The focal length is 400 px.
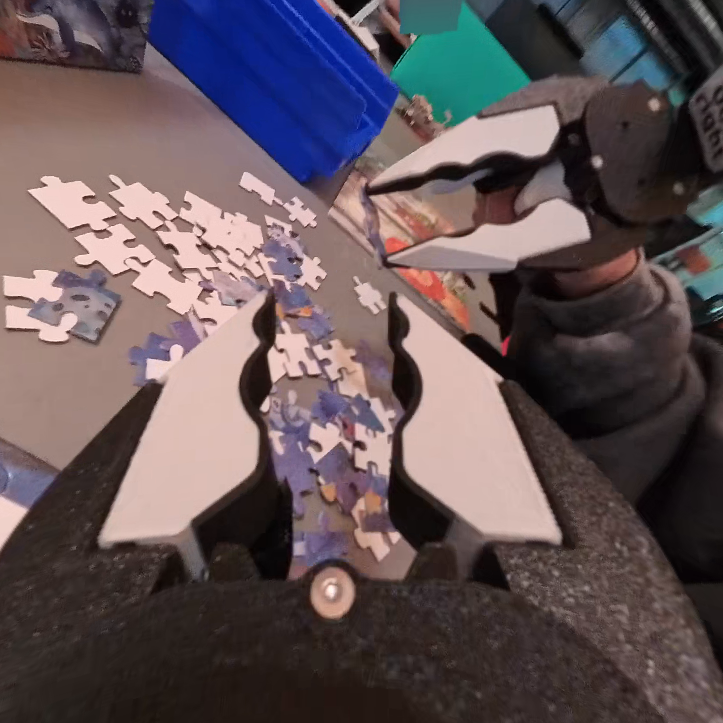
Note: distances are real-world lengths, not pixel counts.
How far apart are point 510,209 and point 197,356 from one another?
8.58 inches

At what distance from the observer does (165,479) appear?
0.229 ft

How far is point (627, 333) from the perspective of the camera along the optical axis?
0.308 m

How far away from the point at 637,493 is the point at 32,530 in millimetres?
398

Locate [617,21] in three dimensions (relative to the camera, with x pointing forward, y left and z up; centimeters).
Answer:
(456.9, -296.7, 399.2)

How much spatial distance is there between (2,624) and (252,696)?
0.116 ft

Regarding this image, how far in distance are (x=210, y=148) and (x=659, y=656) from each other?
14.96 inches

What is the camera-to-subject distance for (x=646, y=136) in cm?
20.1

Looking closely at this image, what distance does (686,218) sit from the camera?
1.006m

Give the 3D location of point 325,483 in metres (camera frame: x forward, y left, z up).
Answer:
(0.222, 0.021, -0.065)

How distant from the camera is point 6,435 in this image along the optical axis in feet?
0.447

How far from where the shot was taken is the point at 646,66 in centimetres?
470.7

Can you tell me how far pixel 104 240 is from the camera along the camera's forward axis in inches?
7.98

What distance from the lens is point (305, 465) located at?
0.215 meters

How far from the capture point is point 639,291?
29.0cm

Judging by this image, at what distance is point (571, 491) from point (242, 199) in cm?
31.5

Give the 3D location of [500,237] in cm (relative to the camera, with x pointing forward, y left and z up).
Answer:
(19.7, -6.8, 6.2)

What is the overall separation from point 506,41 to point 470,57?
5.109m
